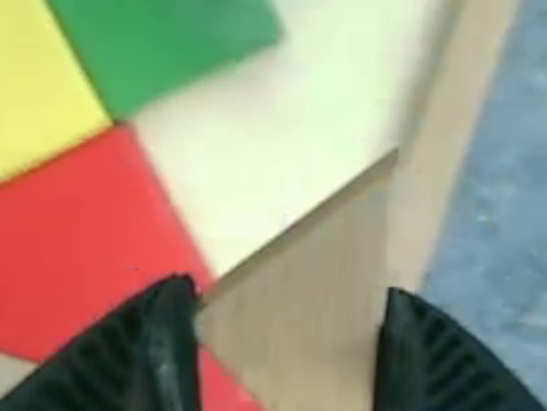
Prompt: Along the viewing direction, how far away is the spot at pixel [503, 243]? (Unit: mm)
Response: 178 mm

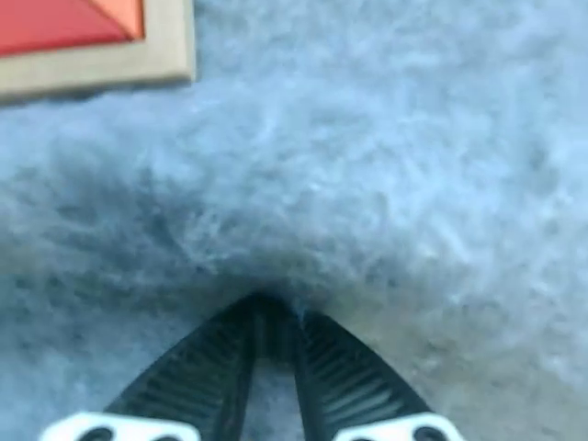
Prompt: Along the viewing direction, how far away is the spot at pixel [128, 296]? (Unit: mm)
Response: 119 mm

